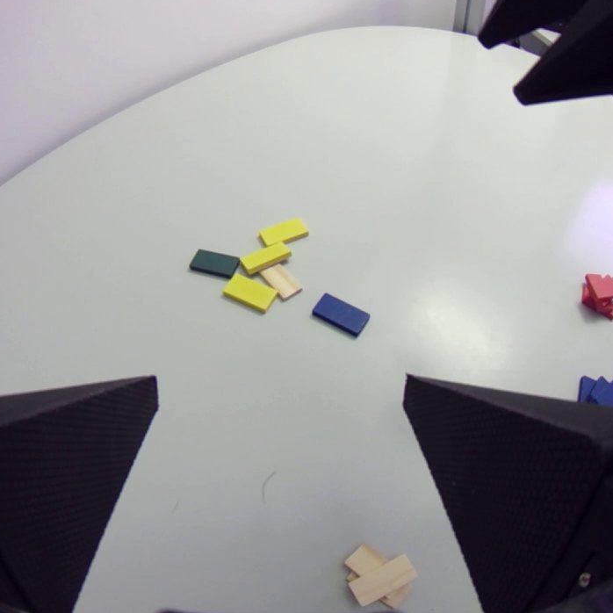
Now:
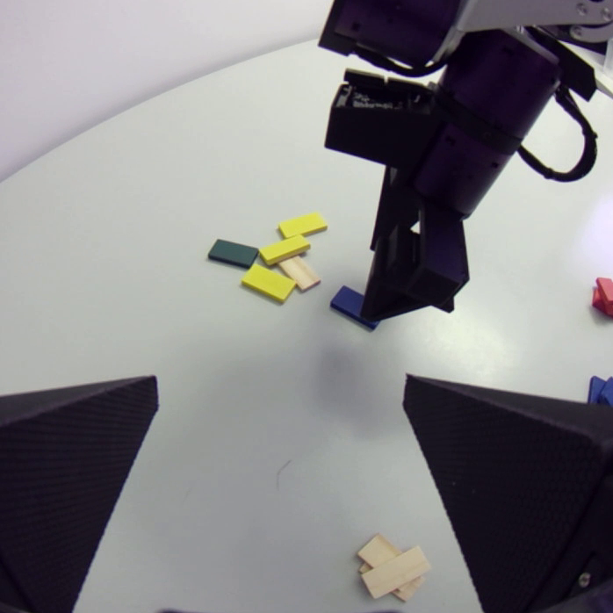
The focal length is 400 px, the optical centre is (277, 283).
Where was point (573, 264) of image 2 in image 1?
[563, 261]
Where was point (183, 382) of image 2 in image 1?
[169, 395]
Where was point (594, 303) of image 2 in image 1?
[583, 300]
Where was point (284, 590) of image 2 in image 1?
[274, 598]
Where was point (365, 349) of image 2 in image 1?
[350, 358]
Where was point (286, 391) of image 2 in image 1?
[270, 401]
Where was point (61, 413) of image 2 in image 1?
on the gripper
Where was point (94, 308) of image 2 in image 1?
[80, 323]
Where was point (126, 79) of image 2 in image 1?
[107, 86]
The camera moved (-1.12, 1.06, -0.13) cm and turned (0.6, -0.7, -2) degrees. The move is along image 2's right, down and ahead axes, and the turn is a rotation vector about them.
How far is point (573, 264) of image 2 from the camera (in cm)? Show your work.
Same point in image 1: (563, 261)
Lens distortion: too large to triangulate
Estimated depth ~ 33.2 cm
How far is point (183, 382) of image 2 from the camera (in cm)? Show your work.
Same point in image 1: (169, 395)
Lens distortion: too large to triangulate
Estimated depth ~ 28.5 cm
